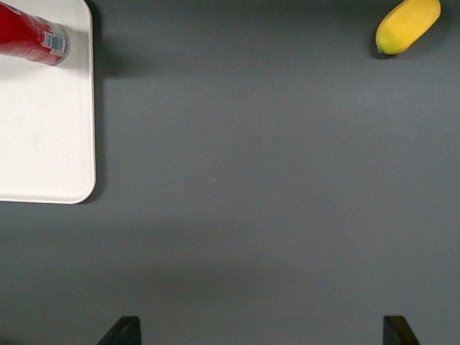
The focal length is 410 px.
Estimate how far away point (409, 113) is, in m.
0.520
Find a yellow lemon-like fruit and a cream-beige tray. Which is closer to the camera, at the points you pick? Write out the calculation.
Yellow lemon-like fruit: at (407, 21), depth: about 46.1 cm
Cream-beige tray: at (12, 139), depth: about 52.8 cm
Depths: 46.1 < 52.8
Closer: yellow lemon-like fruit
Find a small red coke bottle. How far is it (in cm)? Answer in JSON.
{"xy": [4, 29], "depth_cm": 39.0}
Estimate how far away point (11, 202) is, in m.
0.541
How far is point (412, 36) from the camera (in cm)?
46.6
